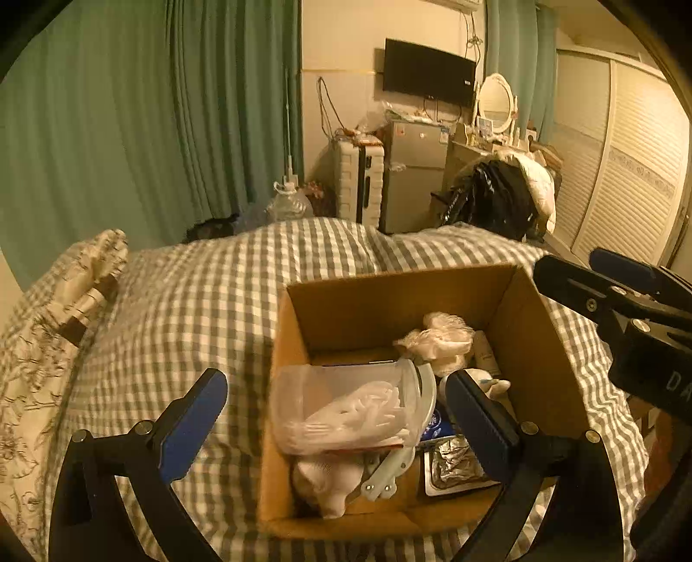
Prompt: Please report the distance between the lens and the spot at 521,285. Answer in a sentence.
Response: The estimated depth of the spot at 521,285 from the camera is 20.1 centimeters.

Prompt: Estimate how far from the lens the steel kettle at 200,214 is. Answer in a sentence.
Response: No steel kettle in view, so I can't say.

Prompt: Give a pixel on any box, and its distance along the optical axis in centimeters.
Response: 389,303, 22.5 centimeters

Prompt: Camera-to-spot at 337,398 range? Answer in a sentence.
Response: Looking through the camera, the spot at 337,398 is about 15.4 centimeters away.

